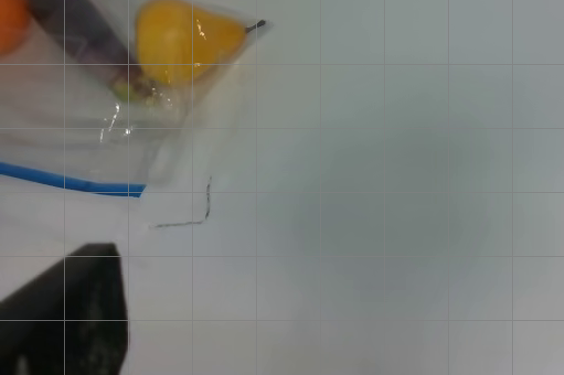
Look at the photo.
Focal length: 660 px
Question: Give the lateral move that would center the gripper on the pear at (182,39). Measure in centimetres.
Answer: left 13.7

